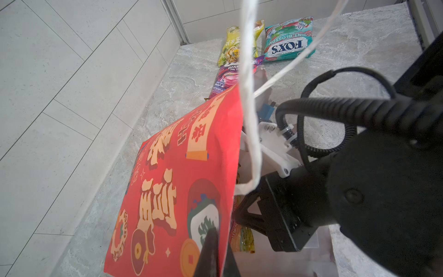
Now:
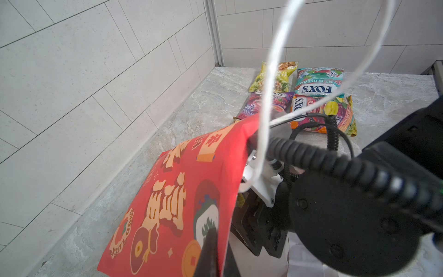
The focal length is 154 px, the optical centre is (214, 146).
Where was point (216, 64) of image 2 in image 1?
[181, 43]
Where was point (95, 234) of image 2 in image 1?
[88, 251]
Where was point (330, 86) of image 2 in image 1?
[300, 40]
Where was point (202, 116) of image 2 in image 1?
[174, 105]
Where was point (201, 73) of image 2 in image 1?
[166, 57]
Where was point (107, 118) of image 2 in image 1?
[70, 132]
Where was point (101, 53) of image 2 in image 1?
[36, 61]
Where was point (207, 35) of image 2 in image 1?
[162, 12]
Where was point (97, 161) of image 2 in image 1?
[73, 179]
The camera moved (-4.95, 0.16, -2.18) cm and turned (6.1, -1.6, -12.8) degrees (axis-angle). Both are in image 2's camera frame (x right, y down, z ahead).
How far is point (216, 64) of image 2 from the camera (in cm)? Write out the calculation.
In image 1: (181, 43)
Lens distortion: small, but non-square pixels can throw off triangulation
Depth ≈ 80.6 cm
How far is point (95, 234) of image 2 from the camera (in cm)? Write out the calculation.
In image 1: (88, 251)
Lens distortion: small, but non-square pixels can throw off triangulation
Depth ≈ 38.0 cm
